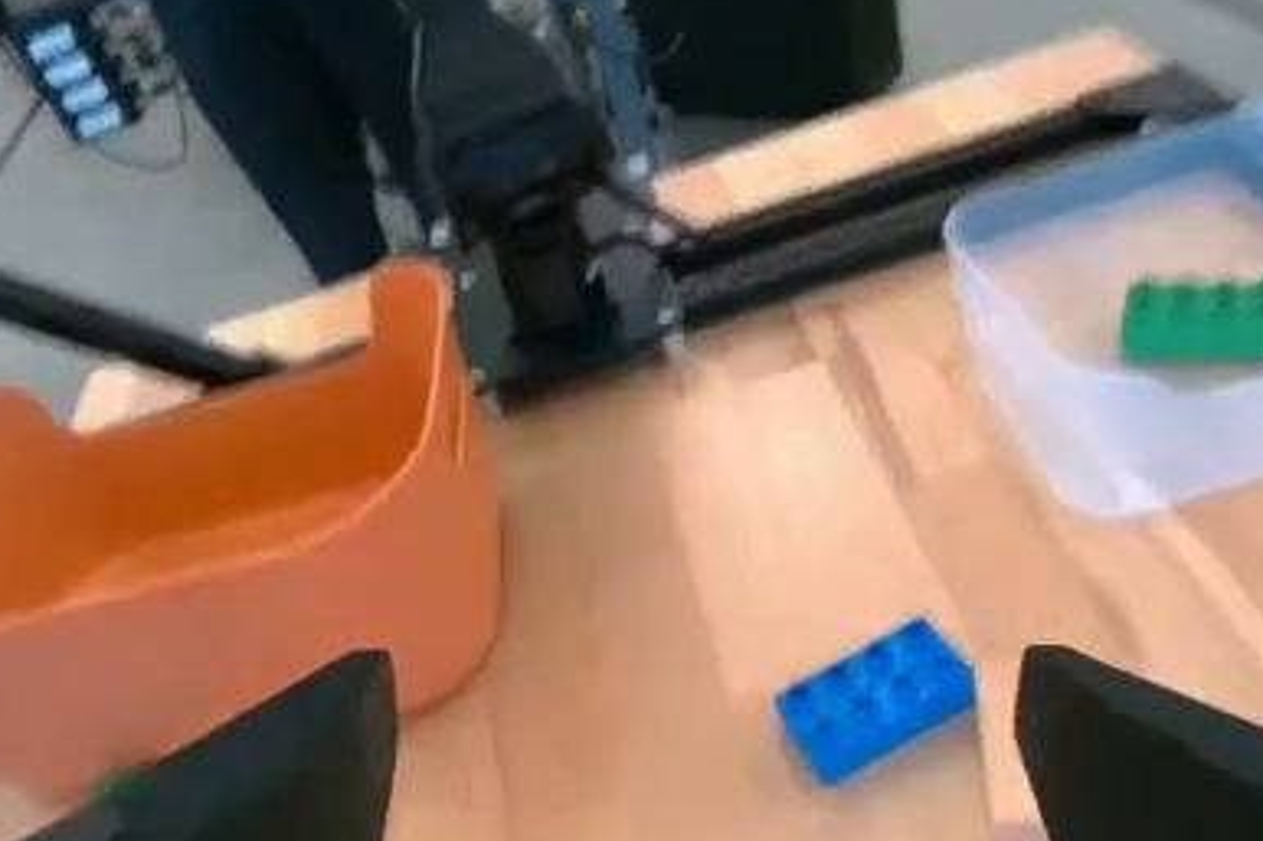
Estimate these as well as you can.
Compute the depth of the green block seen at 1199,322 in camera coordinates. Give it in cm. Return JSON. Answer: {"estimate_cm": 44.8}
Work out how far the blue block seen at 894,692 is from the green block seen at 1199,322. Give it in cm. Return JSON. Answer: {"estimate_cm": 22.5}
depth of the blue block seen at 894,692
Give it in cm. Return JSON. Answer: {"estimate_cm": 36.2}
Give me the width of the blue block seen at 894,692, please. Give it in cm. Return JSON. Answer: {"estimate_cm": 3.4}
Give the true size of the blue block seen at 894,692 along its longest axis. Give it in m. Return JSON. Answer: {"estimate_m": 0.063}
